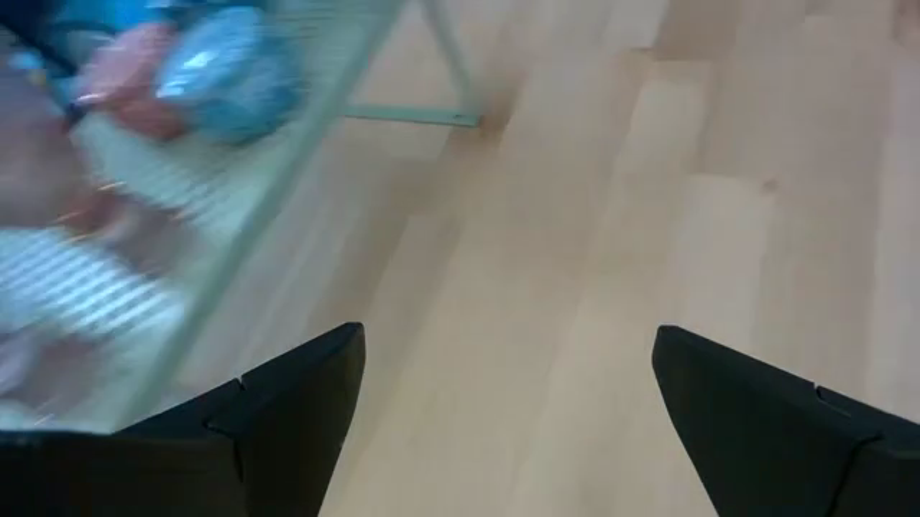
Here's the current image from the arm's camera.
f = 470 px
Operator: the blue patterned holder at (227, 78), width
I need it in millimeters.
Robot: It measures about 61 mm.
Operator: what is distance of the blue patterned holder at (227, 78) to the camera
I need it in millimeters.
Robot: Around 208 mm.
